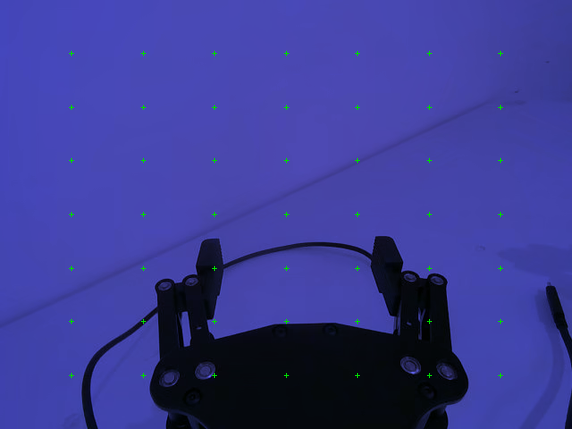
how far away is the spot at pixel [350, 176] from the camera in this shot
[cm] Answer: Roughly 54.6 cm.
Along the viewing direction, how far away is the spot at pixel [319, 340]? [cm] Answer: 11.0 cm, roughly.
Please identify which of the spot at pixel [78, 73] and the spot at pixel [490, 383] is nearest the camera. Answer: It looks like the spot at pixel [490, 383] is nearer.
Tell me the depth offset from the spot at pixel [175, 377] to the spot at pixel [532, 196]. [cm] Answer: Just about 32.2 cm.
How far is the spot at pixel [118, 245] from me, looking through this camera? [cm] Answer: 42.1 cm from the camera.
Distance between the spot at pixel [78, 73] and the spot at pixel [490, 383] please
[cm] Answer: 44.0 cm or so.
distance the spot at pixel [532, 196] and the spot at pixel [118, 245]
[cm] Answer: About 50.4 cm apart.
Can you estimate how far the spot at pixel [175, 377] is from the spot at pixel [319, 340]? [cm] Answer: Close to 4.4 cm.
